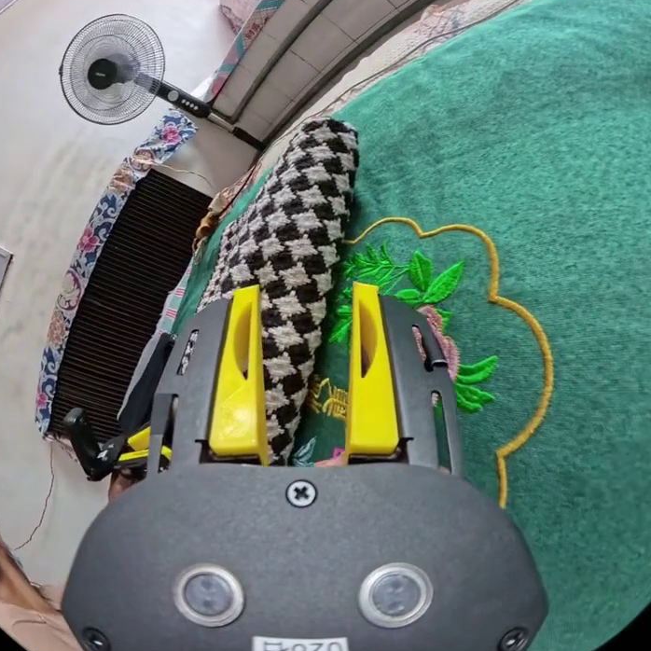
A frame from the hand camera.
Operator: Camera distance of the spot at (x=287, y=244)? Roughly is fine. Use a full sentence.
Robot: From the look of it, the spot at (x=287, y=244) is 183 millimetres from the camera.
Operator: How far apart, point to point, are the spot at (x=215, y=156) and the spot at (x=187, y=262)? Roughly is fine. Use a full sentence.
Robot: The 3D distance between the spot at (x=215, y=156) and the spot at (x=187, y=262) comes to 631 millimetres.
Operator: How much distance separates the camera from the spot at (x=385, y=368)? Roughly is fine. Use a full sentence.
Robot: Looking through the camera, the spot at (x=385, y=368) is about 81 millimetres away.
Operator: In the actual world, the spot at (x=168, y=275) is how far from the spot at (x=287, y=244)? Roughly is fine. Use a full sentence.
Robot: The segment joining the spot at (x=168, y=275) and the spot at (x=287, y=244) has a length of 1101 millimetres.
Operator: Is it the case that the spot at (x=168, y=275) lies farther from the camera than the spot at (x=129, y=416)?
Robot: yes
